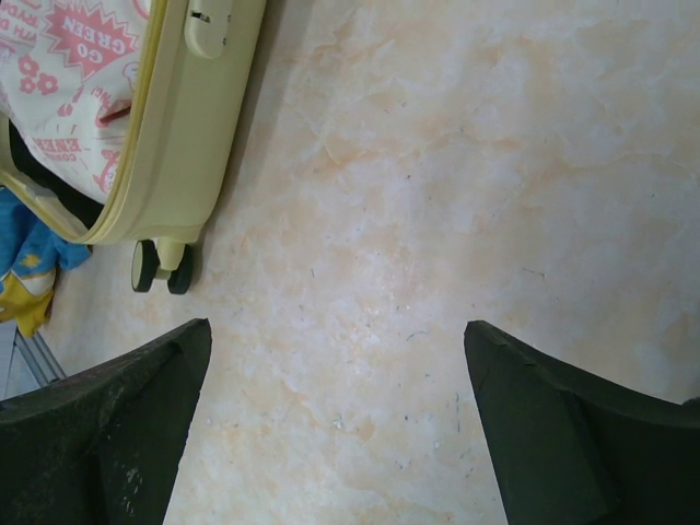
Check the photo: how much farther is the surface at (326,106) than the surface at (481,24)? 8 centimeters.
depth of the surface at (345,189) 33 centimeters.
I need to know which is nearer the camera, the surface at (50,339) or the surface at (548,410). The surface at (548,410).
